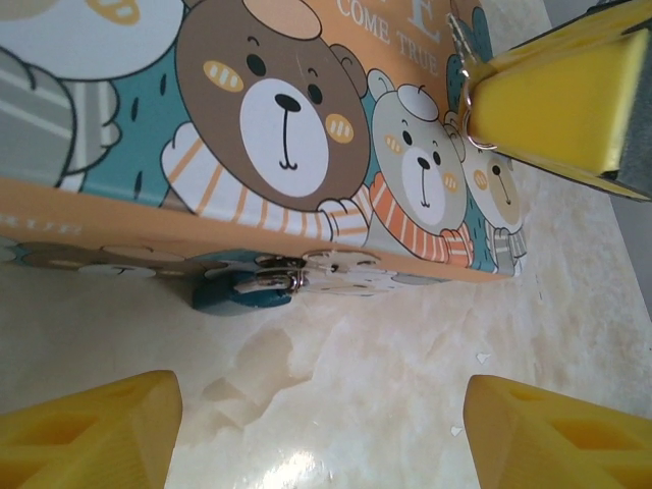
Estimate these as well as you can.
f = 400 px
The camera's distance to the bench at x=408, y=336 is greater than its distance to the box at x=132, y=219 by 13.9 cm.
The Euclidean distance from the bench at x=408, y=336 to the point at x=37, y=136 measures 18.5 cm.
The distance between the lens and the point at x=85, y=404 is 7.4 cm.
